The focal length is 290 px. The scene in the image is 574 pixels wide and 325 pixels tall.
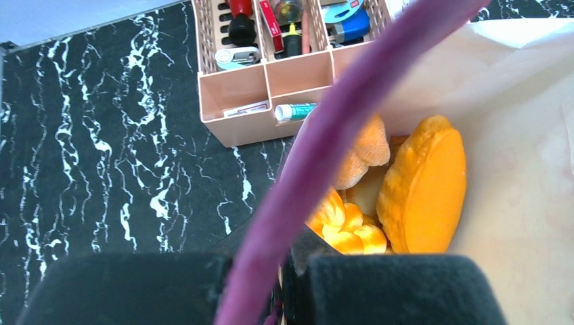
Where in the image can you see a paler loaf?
[366, 152]

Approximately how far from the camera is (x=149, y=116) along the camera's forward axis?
1.470 ft

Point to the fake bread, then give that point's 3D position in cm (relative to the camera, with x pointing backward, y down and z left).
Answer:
[422, 186], at (-19.9, 1.4, -9.6)

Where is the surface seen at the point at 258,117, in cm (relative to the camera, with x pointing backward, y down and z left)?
(-34.3, -5.6, 2.8)

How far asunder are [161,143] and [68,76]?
0.222 metres

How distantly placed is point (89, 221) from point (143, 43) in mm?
298

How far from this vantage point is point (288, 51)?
42.8 centimetres

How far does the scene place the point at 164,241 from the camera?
1.287 feet

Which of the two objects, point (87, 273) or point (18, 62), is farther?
point (18, 62)

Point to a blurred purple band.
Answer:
(352, 115)

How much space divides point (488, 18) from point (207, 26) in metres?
0.416

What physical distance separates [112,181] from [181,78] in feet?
0.615

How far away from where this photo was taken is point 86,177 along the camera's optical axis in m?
0.432

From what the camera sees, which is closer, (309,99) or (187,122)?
(309,99)

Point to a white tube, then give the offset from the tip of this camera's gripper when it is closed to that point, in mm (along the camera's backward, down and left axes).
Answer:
(294, 110), offset (-206, -85, -18)

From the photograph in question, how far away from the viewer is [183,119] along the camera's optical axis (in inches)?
17.32

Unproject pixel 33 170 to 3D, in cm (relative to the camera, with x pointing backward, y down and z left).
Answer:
(-44.5, 0.9, 38.3)

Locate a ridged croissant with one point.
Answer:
(345,227)

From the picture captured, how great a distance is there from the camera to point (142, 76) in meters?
0.470

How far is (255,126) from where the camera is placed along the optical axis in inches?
14.44

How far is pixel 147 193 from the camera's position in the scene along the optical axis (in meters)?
0.414

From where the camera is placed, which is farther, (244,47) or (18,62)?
(18,62)
